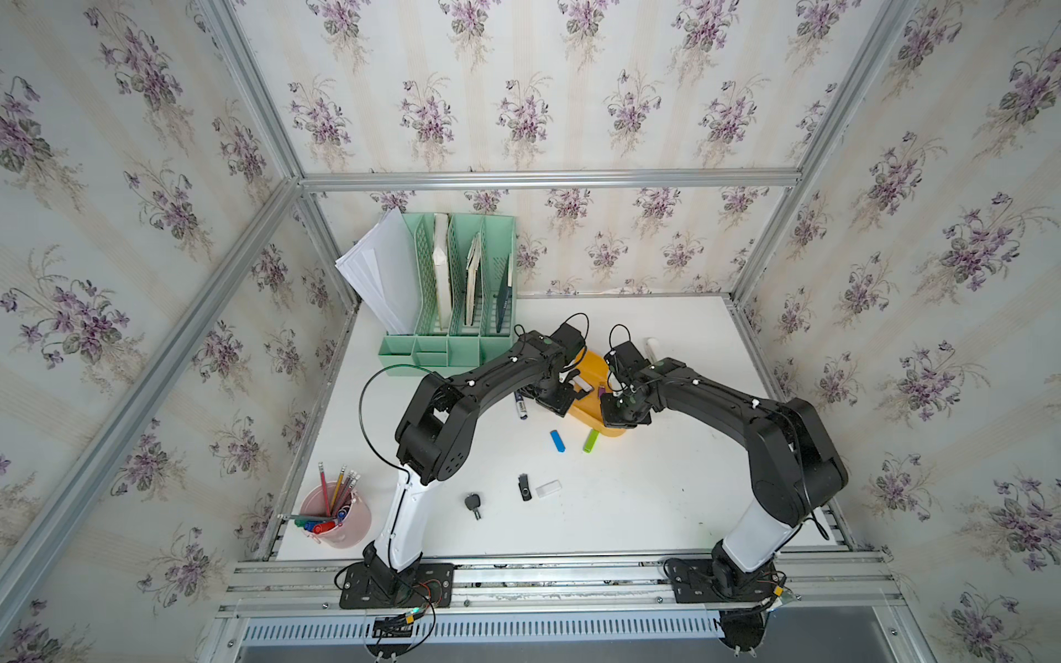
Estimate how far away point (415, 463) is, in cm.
55.8
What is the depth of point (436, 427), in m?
0.559
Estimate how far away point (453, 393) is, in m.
0.562
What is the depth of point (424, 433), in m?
0.563
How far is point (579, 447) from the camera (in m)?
0.926
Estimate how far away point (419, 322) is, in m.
1.058
